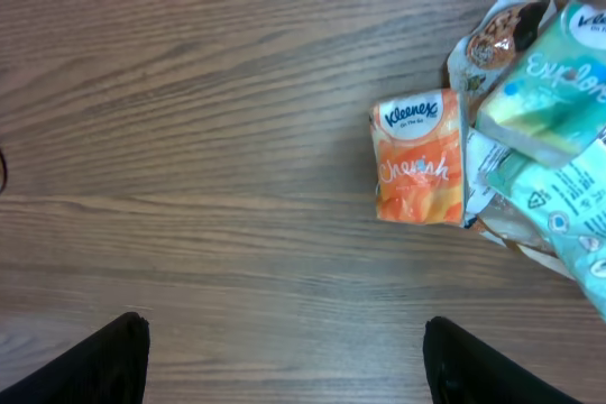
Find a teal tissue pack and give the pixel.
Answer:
(559, 76)
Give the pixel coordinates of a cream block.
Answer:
The camera can't see the cream block from here.
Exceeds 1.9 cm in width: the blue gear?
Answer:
I can't spot any blue gear.
